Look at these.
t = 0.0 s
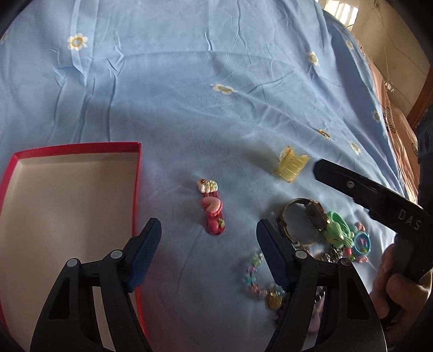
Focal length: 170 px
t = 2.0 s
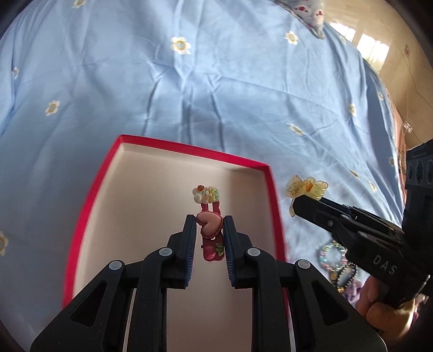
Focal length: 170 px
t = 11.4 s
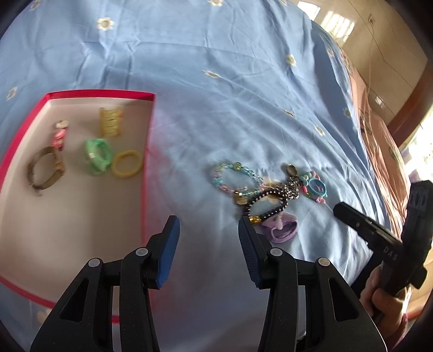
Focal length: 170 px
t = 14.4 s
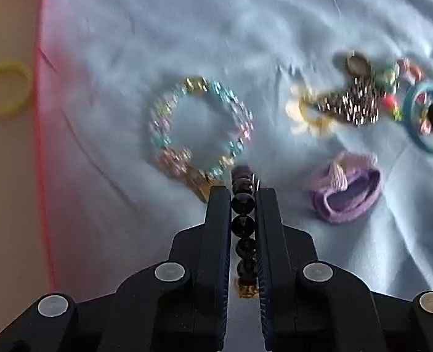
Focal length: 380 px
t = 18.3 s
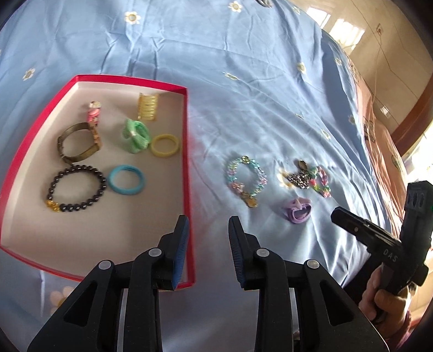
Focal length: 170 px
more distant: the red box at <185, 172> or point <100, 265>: The red box at <185, 172>
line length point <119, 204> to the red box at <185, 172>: 7.9 centimetres
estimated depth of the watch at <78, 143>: 15.7 centimetres
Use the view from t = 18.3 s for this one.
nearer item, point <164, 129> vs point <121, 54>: Point <164, 129>
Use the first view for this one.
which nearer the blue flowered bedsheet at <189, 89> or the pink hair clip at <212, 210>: The pink hair clip
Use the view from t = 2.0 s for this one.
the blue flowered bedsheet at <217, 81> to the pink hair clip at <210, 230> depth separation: 21.6 centimetres
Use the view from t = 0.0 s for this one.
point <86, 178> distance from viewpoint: 14.8 centimetres
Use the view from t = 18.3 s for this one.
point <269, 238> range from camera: 18.1 centimetres
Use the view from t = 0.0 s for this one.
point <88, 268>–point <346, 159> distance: 36.1 centimetres
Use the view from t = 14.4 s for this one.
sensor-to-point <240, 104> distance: 22.8 centimetres
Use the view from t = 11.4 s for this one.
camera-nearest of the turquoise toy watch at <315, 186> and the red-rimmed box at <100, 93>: The red-rimmed box
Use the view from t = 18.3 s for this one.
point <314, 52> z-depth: 49.5 centimetres
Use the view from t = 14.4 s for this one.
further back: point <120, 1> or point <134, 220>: Point <120, 1>
